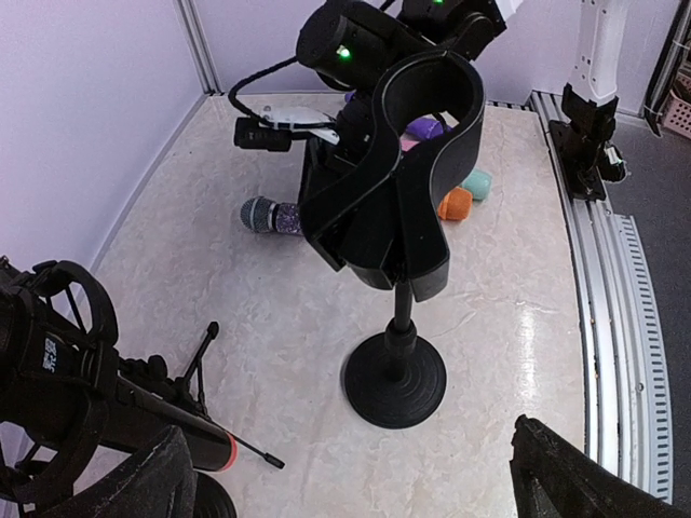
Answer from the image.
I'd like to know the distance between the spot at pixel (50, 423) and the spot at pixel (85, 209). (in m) 0.552 m
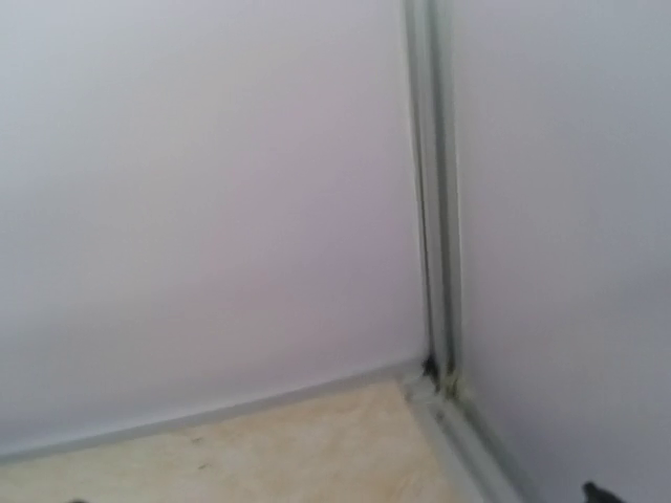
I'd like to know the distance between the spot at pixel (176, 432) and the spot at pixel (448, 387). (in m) 0.276 m
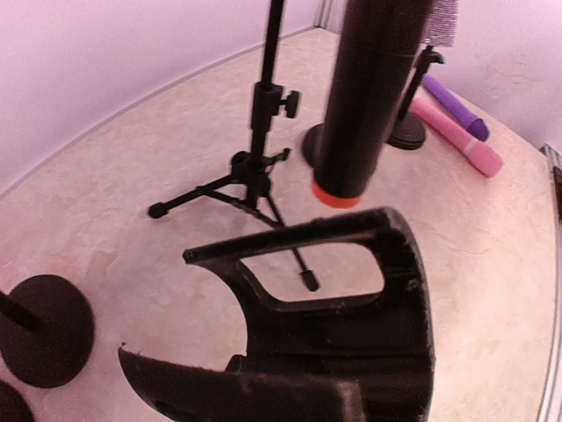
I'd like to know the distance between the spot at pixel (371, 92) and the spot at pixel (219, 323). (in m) 0.228 m
